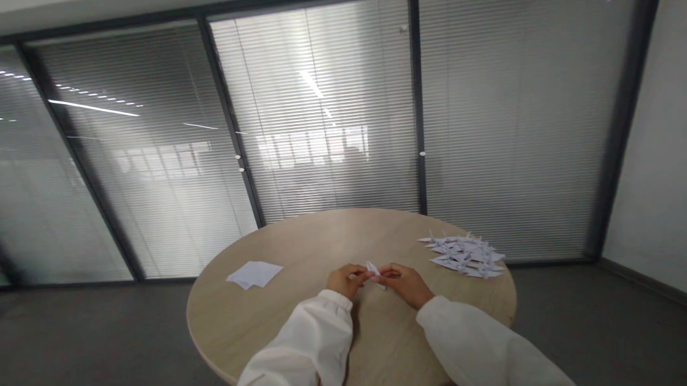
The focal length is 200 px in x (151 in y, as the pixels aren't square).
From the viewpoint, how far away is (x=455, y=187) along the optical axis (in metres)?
1.289

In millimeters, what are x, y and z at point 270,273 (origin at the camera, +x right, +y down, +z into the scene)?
(-199, 291, 559)

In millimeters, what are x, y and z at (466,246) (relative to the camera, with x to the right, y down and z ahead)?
(353, 203, 606)

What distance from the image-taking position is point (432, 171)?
1.248m

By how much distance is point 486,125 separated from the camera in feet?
3.846

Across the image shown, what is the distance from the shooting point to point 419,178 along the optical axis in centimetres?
127.6

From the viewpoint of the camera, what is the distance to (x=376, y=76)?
1.075m

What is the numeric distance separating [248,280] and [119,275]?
2094mm

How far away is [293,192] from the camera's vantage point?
171.3cm

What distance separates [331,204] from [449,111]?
124.7cm

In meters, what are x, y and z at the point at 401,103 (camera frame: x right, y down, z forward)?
(0.328, -0.683, 1.124)

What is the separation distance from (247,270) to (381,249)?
39.6cm

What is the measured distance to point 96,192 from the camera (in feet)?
4.972

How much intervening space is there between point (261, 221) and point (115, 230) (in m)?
1.192

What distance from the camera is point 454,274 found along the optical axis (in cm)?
49.7

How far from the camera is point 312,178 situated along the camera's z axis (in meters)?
1.762
